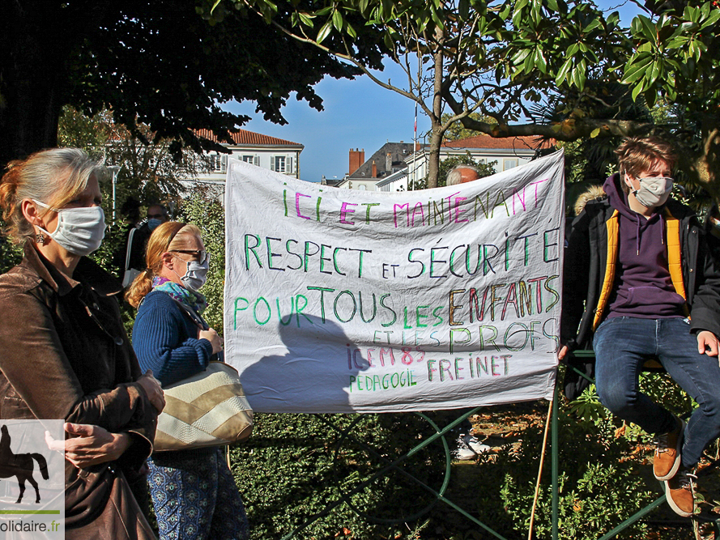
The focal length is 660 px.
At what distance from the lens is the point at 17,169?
1937 mm

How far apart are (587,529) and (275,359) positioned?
1890mm

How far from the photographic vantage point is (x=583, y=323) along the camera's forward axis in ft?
10.8

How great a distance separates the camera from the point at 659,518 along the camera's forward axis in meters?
4.44

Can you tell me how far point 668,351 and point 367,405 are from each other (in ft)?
4.63

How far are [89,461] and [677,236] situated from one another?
2704mm

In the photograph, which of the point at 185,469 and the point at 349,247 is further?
the point at 349,247

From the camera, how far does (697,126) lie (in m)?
8.30

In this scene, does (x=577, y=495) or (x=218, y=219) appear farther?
(x=218, y=219)

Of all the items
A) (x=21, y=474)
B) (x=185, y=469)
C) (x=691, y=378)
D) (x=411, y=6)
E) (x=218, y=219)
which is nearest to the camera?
(x=21, y=474)

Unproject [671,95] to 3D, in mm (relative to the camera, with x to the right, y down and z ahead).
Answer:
(1627, -915, 3467)

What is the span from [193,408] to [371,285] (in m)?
1.08

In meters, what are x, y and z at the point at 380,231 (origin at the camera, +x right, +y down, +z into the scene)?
(0.10, -0.18, 3.19)

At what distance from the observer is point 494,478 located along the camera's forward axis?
12.5ft

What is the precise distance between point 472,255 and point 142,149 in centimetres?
3121

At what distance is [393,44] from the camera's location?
161 inches

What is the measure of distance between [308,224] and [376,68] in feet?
28.9

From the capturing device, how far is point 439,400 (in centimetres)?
325

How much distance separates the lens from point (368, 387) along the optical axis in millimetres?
3165

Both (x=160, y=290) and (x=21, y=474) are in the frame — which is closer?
(x=21, y=474)

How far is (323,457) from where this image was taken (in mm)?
3659

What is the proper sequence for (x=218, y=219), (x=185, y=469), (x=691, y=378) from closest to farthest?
(x=185, y=469), (x=691, y=378), (x=218, y=219)

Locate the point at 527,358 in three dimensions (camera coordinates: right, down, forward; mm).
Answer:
(846, 446, 3333)
